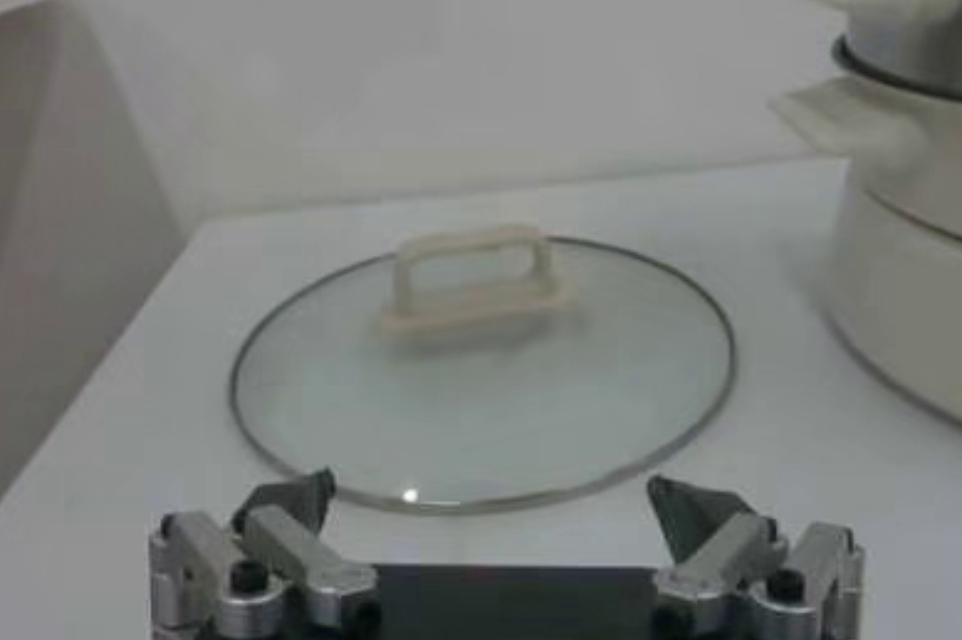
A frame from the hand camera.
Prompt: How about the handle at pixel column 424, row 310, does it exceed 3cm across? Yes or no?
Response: Yes.

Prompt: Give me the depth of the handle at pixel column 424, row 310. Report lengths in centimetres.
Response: 45.0cm.

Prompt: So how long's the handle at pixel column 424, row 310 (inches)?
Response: 3.5in.

